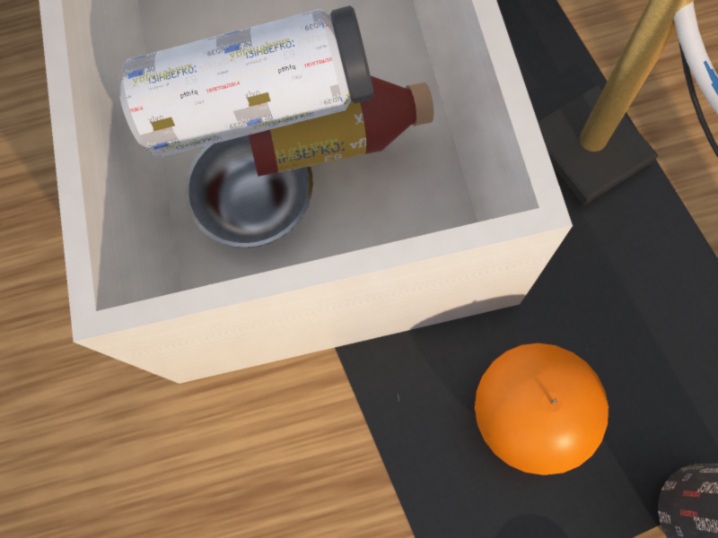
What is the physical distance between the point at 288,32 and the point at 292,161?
10.0cm

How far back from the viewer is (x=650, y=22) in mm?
382

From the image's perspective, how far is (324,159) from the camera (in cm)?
49.3

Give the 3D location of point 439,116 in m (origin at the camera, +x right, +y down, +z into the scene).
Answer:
(0.065, -0.124, 0.557)

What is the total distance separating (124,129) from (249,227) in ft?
0.384

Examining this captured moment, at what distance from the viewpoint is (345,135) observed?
1.574ft

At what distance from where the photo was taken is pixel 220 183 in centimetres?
54.6

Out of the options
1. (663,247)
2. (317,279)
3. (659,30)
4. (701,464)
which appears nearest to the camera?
(317,279)

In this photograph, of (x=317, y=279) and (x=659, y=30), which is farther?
(x=659, y=30)

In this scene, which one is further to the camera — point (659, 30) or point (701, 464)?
point (701, 464)

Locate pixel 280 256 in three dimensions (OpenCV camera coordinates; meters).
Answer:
(-0.061, -0.009, 0.531)

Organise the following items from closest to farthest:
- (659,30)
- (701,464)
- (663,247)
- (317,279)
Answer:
1. (317,279)
2. (659,30)
3. (701,464)
4. (663,247)

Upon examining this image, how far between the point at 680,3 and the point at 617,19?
0.232m

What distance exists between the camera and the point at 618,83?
44.1 cm

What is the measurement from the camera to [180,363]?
450mm

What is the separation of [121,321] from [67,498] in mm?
219

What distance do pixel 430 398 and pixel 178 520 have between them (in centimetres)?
19.8

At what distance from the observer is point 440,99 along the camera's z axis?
1.840 feet

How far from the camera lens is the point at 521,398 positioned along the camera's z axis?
0.419 meters

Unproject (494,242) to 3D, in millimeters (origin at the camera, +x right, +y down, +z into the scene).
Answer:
(69, -13, 349)

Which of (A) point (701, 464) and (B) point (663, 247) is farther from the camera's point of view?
(B) point (663, 247)

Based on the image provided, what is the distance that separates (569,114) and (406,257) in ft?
0.853

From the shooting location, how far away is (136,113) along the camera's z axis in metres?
0.413
